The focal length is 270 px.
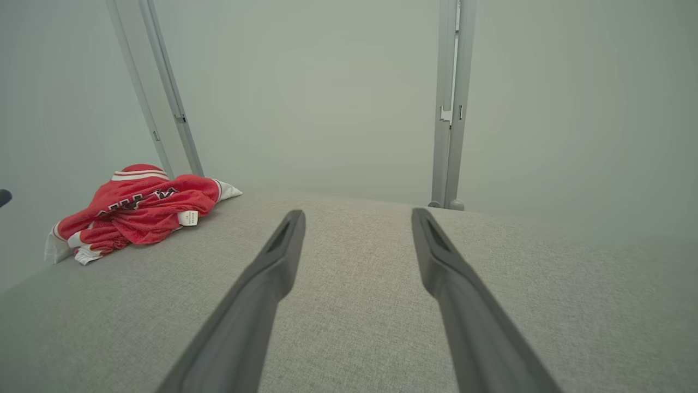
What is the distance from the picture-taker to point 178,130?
1.071 meters

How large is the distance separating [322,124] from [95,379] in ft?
2.391

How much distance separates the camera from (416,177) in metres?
0.773

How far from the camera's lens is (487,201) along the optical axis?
729 mm

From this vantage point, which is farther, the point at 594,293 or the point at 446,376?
the point at 594,293

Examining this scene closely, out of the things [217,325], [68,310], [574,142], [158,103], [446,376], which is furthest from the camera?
[158,103]

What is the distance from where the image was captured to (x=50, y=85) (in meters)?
0.685

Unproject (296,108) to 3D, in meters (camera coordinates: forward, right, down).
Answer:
(0.846, -0.165, -0.274)

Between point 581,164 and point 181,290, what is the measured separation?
810mm

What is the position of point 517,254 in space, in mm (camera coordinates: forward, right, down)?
(336, 212, 73)

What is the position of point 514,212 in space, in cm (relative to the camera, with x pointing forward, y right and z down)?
(70.7, 43.8, 4.3)

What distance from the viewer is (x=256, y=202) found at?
1.799ft

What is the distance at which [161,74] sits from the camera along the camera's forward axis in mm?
975

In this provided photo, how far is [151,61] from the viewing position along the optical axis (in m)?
0.938

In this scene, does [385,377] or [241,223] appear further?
[241,223]

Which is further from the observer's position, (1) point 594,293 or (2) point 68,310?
(2) point 68,310

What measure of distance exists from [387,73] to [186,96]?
0.798 meters

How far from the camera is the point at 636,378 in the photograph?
0.629 feet

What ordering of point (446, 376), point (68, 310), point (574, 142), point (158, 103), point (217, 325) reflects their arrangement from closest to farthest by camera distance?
1. point (217, 325)
2. point (446, 376)
3. point (68, 310)
4. point (574, 142)
5. point (158, 103)

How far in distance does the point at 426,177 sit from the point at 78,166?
1028mm

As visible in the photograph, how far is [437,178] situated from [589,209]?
359mm

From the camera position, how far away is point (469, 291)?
7.2 cm

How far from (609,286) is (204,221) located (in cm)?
58.6
